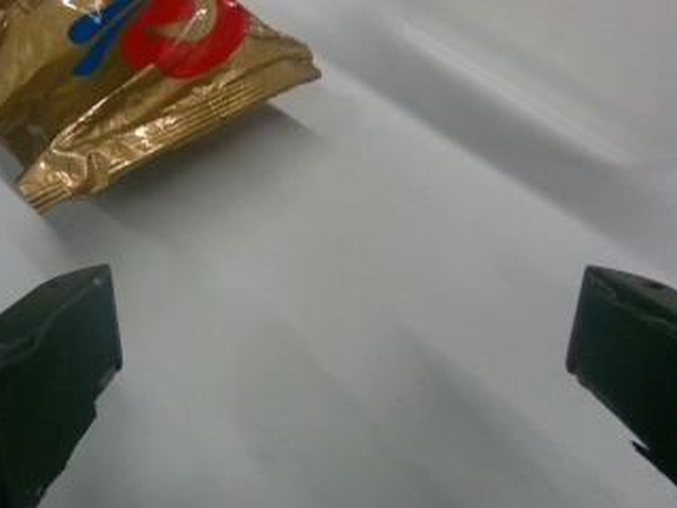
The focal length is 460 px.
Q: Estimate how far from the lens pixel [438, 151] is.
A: about 6.7 in
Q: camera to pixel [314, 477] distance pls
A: about 4.5 in
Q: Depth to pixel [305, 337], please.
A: about 5.2 in
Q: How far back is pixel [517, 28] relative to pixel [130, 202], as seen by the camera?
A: about 2.4 in
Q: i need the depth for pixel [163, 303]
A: about 5.2 in
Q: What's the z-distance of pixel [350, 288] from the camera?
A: about 5.6 in
